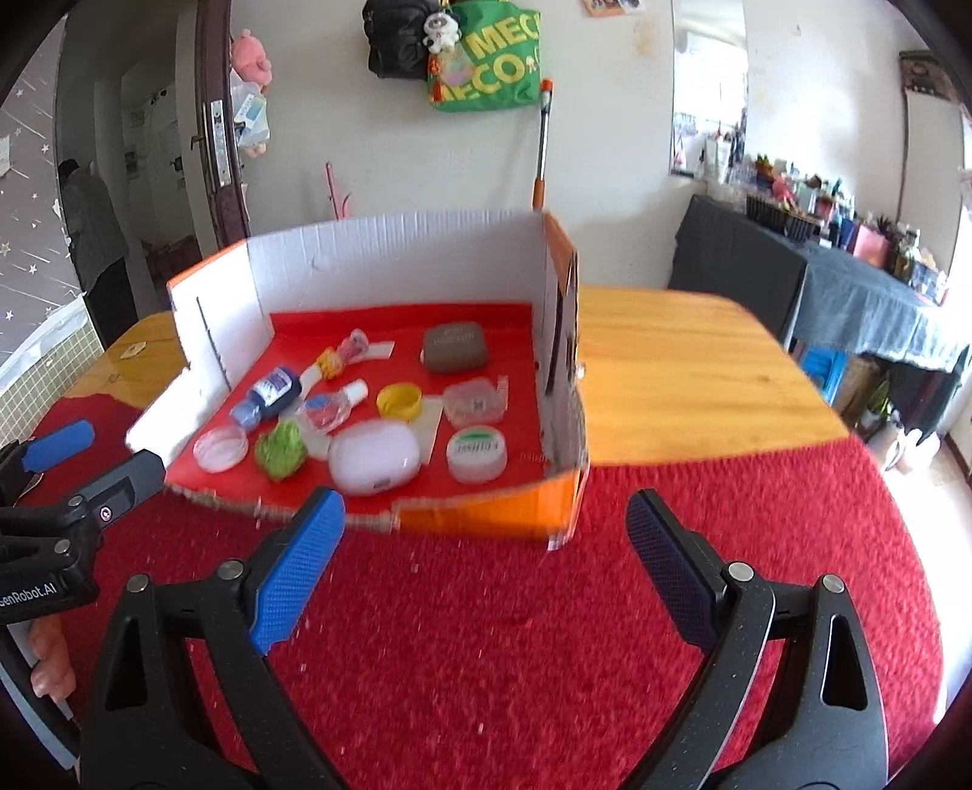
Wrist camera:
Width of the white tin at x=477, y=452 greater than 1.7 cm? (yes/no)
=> Yes.
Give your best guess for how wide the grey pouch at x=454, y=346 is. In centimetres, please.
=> 5.0
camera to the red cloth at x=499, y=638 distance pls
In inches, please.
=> 5.4
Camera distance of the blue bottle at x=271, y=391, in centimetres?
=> 23.8
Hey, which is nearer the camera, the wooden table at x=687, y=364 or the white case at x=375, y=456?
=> white case
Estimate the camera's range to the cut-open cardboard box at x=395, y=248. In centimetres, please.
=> 29.8
